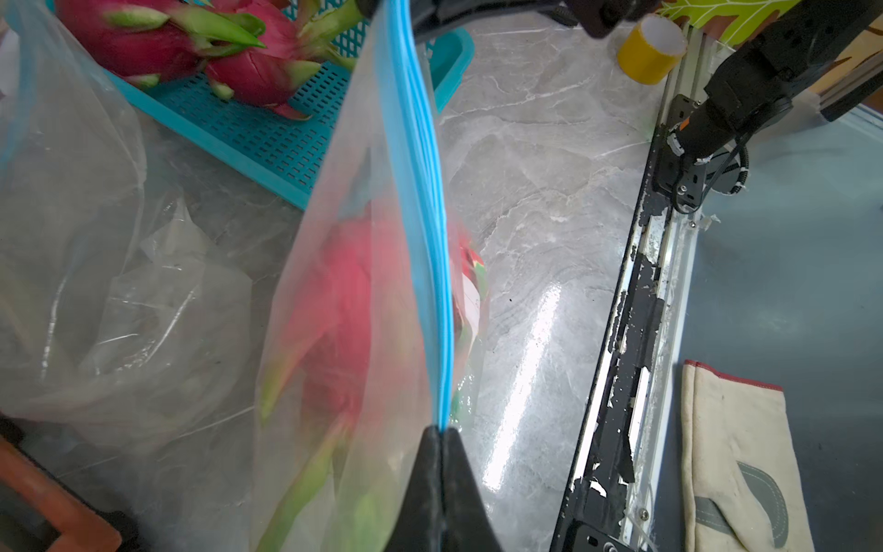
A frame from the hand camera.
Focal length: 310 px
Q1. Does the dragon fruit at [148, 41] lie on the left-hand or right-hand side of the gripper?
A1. left

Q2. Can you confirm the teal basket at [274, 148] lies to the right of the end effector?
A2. No

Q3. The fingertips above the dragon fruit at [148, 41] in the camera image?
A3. No

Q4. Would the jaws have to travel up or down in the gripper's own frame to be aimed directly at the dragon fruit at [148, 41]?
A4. up

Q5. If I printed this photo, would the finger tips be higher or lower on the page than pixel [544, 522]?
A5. Higher

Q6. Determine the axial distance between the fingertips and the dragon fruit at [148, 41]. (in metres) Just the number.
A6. 0.259

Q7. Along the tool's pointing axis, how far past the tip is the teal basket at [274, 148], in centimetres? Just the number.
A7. 33.1

